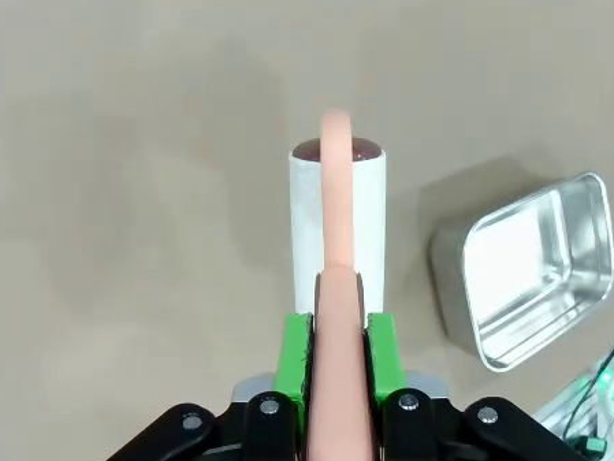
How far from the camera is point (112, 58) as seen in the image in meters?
0.289

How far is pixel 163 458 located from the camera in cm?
9.1

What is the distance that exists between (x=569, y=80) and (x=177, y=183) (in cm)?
40.0

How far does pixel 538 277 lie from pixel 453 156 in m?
0.156

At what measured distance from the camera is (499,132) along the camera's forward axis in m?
0.412

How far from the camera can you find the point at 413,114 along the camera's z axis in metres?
0.376

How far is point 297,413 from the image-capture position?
112 mm

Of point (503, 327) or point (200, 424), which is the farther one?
point (503, 327)

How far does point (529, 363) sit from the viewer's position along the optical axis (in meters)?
0.450

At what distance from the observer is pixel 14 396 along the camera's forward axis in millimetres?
279

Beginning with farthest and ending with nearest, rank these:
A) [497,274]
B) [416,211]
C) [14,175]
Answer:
[497,274]
[416,211]
[14,175]

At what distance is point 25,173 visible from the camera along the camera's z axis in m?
0.275

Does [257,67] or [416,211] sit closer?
[257,67]

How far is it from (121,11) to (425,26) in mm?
238

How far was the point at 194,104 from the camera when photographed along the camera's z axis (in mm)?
312

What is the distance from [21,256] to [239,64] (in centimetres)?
19.1

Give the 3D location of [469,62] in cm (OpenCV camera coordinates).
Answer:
(13.9, -14.4, 39.5)

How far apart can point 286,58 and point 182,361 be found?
221 mm

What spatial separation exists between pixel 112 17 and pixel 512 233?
0.371 meters

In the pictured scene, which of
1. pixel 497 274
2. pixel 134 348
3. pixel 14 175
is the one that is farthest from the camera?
pixel 497 274

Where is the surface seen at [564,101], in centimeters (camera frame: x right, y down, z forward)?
(26.0, -12.9, 44.5)

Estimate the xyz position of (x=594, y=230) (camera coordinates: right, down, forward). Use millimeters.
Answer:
(270, 2, 414)

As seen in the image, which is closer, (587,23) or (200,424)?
(200,424)
